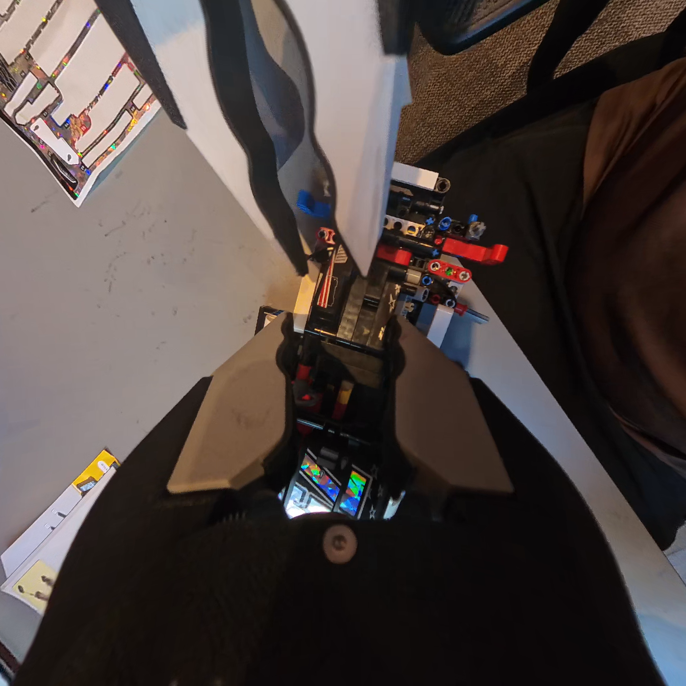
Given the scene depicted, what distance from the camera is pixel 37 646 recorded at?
0.04m

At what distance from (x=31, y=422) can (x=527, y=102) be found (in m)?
0.60

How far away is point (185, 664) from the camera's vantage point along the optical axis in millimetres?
38

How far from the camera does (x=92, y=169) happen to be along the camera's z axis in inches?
7.81

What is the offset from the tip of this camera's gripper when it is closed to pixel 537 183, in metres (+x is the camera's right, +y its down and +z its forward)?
(0.168, -0.122, 0.095)

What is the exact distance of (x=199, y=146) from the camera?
100 mm

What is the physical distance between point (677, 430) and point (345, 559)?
0.29 metres

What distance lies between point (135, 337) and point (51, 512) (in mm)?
195

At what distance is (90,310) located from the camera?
0.22 meters

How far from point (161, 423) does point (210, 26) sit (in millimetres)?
106

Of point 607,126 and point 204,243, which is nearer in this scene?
point 204,243

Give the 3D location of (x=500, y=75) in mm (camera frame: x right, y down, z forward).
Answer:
(389, -659, 709)

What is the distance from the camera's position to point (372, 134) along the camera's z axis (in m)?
0.08

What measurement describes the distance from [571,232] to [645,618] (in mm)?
290

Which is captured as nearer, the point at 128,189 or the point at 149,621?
the point at 149,621

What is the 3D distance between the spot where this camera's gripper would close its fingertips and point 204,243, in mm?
119

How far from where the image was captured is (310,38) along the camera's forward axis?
70 millimetres

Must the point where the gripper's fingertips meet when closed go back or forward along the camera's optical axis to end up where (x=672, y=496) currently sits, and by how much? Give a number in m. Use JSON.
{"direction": "forward", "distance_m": 0.121}

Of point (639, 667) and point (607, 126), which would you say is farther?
point (607, 126)

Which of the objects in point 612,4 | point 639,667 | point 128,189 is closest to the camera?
point 639,667

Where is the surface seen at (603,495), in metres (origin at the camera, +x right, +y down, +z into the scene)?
(0.174, 0.102, 0.192)

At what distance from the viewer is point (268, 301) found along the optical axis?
0.20 metres

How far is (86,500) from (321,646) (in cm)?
32.4

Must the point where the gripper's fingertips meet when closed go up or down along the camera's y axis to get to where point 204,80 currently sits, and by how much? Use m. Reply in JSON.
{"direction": "up", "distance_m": 0.063}

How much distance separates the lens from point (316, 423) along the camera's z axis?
13.6 cm

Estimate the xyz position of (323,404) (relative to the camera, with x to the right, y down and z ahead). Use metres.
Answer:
(-0.010, 0.032, 0.149)

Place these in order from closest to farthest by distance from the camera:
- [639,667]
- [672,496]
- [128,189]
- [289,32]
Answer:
[639,667] < [289,32] < [128,189] < [672,496]
